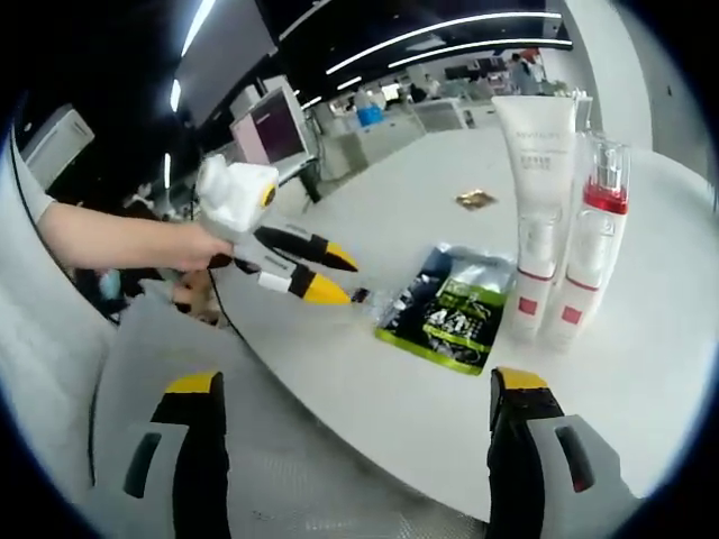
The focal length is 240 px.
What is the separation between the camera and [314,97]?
3719 mm

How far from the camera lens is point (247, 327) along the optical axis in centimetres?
33.9

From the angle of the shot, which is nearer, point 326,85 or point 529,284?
point 529,284

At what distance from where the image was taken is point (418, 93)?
3.454 metres

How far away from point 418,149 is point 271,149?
0.530 meters

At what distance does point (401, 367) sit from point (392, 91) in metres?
4.859

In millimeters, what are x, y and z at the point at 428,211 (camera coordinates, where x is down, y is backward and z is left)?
(-104, -402, -129)

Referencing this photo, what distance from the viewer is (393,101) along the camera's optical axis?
366.9cm

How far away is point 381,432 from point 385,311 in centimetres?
13.5

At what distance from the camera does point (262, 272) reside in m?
0.221

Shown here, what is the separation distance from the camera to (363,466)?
0.141 metres

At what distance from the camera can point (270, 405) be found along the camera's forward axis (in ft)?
0.718

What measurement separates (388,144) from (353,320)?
2.672 metres

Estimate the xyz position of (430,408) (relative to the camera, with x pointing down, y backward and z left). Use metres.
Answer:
(0.110, -0.160, -0.060)

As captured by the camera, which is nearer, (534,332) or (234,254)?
(534,332)

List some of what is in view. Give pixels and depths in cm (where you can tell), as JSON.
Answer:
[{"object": "tall white tube", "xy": [536, 213], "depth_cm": 11.1}, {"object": "red collar", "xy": [608, 200]}]

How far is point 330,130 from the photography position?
2.990m
